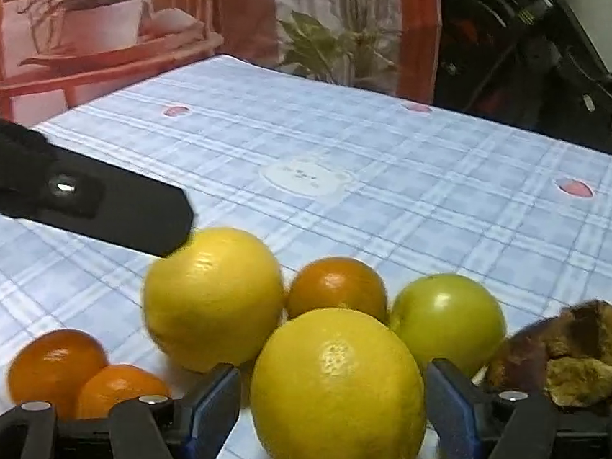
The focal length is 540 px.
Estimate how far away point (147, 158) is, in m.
0.392
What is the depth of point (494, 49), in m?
1.088
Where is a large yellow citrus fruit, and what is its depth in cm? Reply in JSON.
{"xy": [214, 297], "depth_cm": 18.6}
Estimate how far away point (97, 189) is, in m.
0.111
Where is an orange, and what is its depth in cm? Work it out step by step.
Position in the image: (333, 281)
Edges: (291, 286), (385, 291)
Span in pixels = sqrt((385 - 291)**2 + (291 - 286)**2) = 94 px
True span ~ 3.6 cm
Depth = focal length * true span / span in pixels = 540 * 3.6 / 94 = 20.7 cm
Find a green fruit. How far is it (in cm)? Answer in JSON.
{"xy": [446, 317], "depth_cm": 18.2}
